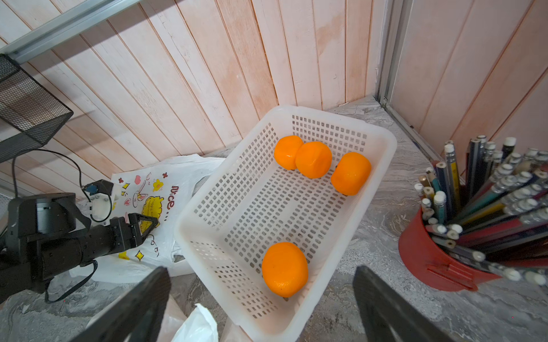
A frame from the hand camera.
The white basket at (385,141) has a depth from the camera of 311 millimetres.
The range from the camera to pixel (481,206) is 180 millimetres.
Of the pair pixel (424,67) and pixel (146,120), the one farther out is pixel (146,120).
A straight line from pixel (424,67) to the white basket at (385,141) would be 213 millimetres long.
